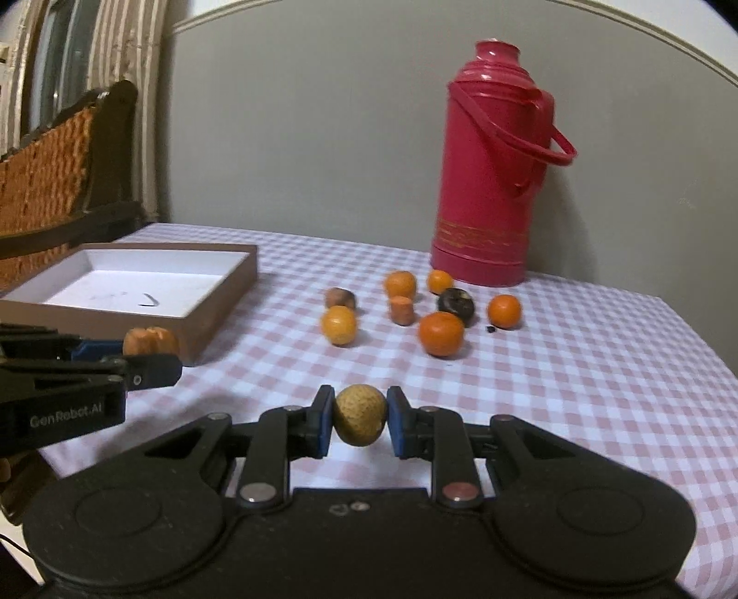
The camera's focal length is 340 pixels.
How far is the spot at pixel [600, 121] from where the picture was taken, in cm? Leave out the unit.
42.4
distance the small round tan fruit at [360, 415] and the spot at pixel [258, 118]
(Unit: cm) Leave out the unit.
70.2
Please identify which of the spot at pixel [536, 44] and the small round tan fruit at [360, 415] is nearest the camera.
small round tan fruit at [360, 415]
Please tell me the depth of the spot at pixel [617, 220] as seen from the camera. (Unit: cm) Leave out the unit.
48.1
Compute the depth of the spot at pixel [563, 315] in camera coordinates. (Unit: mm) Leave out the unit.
388
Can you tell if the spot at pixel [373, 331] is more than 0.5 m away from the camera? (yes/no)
no
